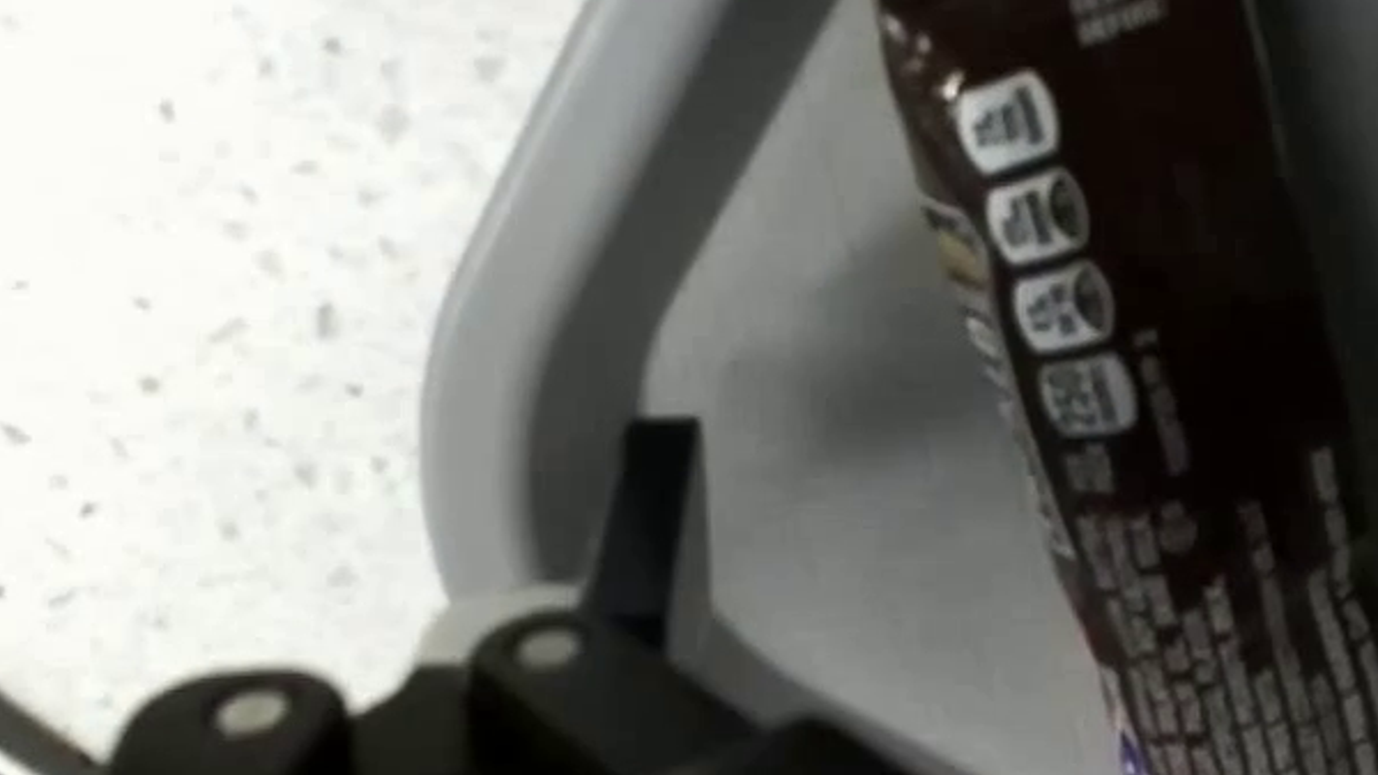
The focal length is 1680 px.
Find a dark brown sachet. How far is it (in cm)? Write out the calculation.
Position in the image: (1149, 238)
Opposite edges: (981, 352), (1317, 274)
Span in the image = √((1317 - 981)² + (352 - 274)²) = 345 px
True span ≈ 3.0 cm
Depth = focal length · true span / span in the image = 1680 · 3.0 / 345 = 14.6 cm
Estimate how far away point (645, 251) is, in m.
0.174
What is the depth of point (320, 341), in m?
0.191
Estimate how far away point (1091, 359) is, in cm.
14.5
